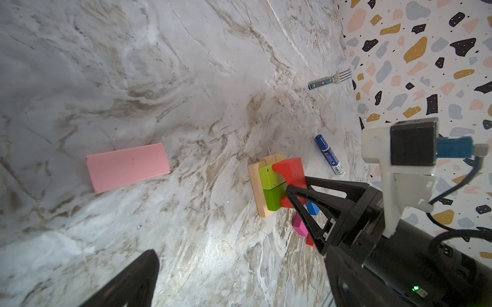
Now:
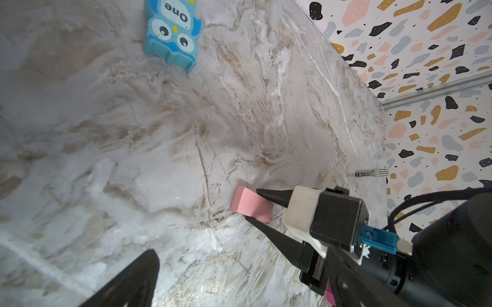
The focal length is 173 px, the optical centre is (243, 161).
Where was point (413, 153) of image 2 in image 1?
[377, 41]
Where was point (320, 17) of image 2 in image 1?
out of view
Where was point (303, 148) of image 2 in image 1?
[213, 70]
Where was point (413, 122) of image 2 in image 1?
[372, 0]
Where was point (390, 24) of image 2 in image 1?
out of view
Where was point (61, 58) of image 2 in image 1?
out of view
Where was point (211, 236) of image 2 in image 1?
[61, 239]
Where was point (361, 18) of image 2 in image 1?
out of view
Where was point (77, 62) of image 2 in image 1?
out of view
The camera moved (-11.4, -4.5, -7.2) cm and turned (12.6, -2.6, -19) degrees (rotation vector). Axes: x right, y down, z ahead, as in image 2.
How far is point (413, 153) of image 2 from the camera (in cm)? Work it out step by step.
Same point in image 1: (377, 41)
Lens distortion: small, but non-square pixels can throw off triangulation
Depth: about 67.0 cm
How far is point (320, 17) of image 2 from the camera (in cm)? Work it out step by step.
Same point in image 1: out of view, so can't triangulate
Depth: about 41.3 cm
